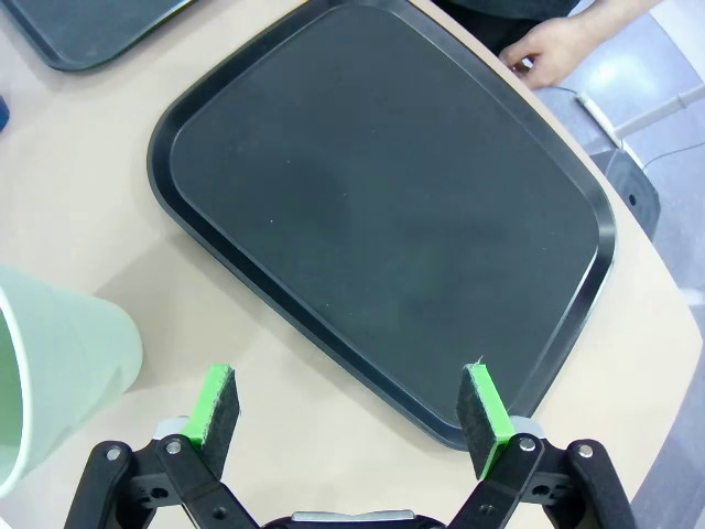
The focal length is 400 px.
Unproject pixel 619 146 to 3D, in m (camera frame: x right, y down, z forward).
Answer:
(1.228, -0.596, 1.483)

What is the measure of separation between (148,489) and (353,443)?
0.19 m

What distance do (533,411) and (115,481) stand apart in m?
0.28

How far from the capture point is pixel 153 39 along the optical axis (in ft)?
0.83

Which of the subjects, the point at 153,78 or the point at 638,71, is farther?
the point at 638,71

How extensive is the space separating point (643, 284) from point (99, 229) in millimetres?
485

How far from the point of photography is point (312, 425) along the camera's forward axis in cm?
25.2

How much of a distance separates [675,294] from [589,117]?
1.53 metres

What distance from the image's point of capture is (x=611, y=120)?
152.4 cm

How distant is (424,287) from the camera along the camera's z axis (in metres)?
0.28

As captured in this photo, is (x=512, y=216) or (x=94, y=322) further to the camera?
(x=512, y=216)

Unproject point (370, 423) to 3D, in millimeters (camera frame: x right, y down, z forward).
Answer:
(11, 102, 261)

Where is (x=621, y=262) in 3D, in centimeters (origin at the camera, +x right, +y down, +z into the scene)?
(26.1, -1.2, 32.7)

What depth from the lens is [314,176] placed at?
0.27 meters

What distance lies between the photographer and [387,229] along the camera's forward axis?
0.895 ft

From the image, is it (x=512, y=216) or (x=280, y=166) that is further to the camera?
(x=512, y=216)

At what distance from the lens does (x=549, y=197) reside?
0.31m

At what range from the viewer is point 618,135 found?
1.45 metres

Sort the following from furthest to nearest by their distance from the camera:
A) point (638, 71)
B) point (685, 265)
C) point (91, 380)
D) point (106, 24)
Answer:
point (638, 71) > point (685, 265) > point (106, 24) > point (91, 380)

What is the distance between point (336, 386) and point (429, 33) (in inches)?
11.73

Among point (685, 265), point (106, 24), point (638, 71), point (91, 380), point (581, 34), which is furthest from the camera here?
point (638, 71)

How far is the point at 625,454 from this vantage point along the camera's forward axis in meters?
0.31

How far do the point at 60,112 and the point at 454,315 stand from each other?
1.124ft
